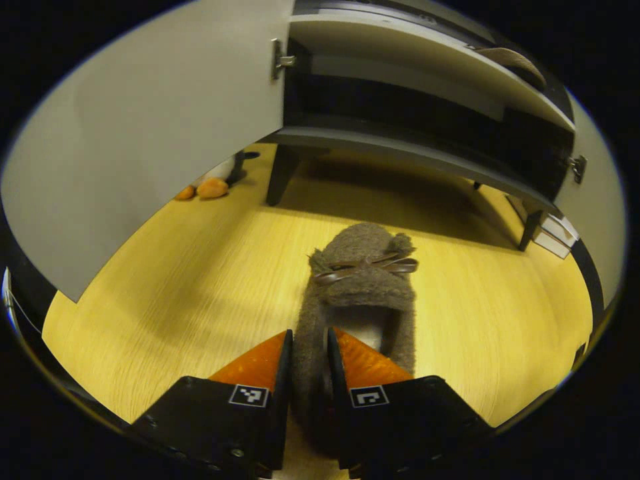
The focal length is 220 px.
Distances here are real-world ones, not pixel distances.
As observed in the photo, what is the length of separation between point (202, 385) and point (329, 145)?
216 millimetres

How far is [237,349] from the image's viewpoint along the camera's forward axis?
0.432 ft

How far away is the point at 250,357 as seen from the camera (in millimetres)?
92

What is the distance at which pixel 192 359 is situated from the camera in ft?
0.387

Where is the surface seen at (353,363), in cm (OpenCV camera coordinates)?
(1.6, 6.9, 8.8)

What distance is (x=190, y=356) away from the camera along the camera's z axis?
119mm

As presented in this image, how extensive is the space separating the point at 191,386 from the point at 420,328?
0.172m

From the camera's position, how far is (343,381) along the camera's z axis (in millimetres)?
72

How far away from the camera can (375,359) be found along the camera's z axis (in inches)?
3.51

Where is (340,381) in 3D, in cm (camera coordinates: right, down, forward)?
(0.9, 6.8, 7.2)

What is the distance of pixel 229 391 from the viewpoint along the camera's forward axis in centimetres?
5.4

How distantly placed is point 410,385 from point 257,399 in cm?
5.7

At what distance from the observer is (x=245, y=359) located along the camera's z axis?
89mm

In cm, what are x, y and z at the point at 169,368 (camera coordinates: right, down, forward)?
(-11.9, 11.4, 10.6)

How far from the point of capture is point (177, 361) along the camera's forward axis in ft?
0.371
